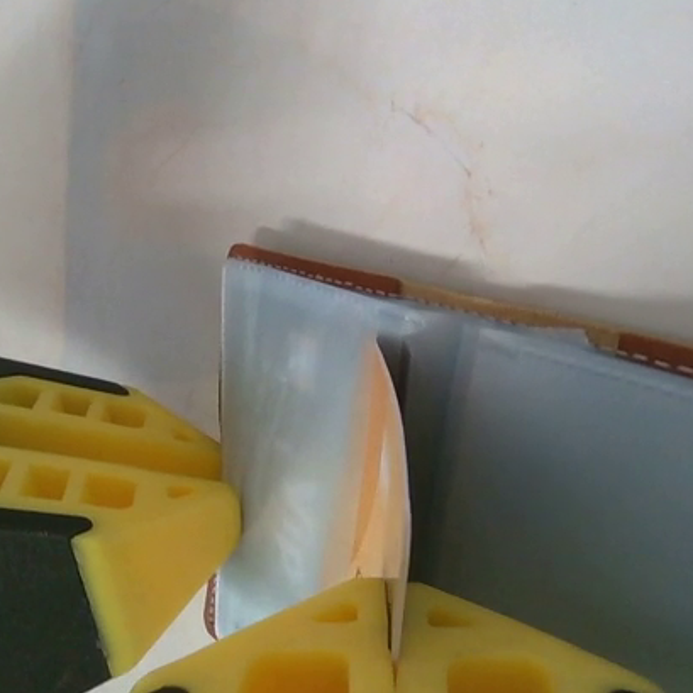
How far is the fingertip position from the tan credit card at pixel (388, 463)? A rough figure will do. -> My estimate: 23 mm.
